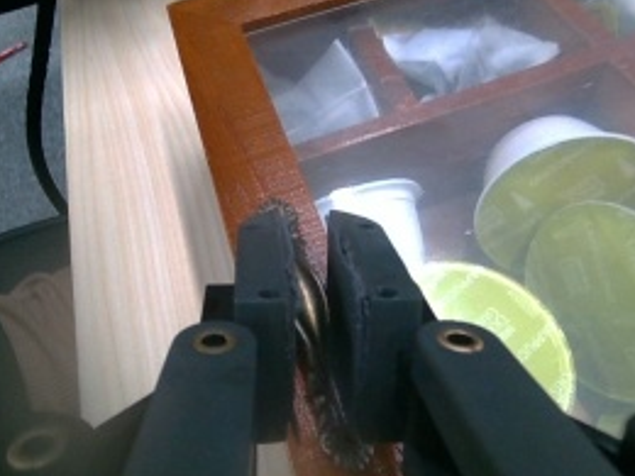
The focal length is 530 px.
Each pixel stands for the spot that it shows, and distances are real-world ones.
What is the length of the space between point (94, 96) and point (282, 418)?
249mm

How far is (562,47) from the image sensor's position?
18.4 centimetres

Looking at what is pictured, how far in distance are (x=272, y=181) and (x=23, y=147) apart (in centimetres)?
131.6

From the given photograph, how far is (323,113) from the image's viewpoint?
0.174 m

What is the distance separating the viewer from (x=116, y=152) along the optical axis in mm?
252

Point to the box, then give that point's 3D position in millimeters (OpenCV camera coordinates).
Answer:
[230, 89], at (-29, -50, 173)

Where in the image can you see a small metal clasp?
[308,306]

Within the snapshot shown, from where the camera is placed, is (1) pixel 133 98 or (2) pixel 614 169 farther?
(1) pixel 133 98

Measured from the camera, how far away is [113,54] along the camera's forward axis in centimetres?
29.2

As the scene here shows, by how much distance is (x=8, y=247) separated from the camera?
397mm

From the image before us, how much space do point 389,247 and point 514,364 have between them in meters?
0.031

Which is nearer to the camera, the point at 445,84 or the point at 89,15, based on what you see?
the point at 445,84

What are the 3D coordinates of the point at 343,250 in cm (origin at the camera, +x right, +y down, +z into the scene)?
(0.4, 0.2, 9.4)

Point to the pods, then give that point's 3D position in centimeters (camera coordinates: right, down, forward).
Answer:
[584, 262], at (7.0, 0.6, 14.8)

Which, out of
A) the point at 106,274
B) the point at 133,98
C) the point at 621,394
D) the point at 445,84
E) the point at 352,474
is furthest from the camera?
the point at 133,98

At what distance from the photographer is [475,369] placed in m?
0.069

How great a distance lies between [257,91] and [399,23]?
2.38 inches

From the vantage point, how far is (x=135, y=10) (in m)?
0.310

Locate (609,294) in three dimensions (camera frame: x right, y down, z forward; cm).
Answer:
(7.3, 1.4, 14.3)

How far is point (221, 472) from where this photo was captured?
2.00 inches
